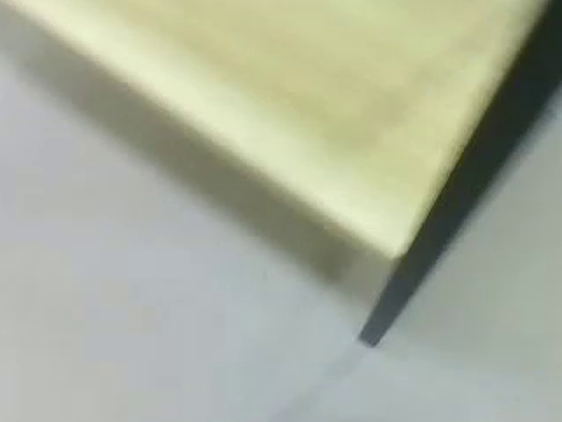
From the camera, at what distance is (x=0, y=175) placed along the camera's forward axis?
394mm

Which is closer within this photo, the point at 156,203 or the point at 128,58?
the point at 128,58

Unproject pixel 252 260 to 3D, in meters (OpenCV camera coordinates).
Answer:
(-0.017, 0.029, 0.370)

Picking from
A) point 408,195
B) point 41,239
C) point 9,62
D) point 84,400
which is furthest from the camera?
point 9,62

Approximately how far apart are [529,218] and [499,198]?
2.3 centimetres

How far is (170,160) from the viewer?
0.393 m

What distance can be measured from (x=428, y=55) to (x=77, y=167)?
25.2 centimetres

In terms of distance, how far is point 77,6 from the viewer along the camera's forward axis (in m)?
0.237

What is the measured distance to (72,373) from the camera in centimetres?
35.2

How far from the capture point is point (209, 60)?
226 millimetres

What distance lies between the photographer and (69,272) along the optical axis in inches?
14.64

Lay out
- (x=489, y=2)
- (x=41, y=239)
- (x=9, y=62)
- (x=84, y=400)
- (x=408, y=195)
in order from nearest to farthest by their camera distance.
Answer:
(x=408, y=195) < (x=489, y=2) < (x=84, y=400) < (x=41, y=239) < (x=9, y=62)

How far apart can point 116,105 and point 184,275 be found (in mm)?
126

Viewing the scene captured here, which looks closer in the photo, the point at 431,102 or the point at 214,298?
the point at 431,102

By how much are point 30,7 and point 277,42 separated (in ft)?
0.344

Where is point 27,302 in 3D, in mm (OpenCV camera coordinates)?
(-158, 53, 367)

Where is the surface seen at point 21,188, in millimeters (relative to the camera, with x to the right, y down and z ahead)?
(-170, -17, 391)

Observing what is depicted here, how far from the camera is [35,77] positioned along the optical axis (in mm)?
418

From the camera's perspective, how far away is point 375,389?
34.3cm

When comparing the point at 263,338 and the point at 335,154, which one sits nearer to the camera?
the point at 335,154

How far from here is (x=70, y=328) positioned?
1.184 ft

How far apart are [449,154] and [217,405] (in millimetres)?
207

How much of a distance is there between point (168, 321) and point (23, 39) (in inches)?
9.37
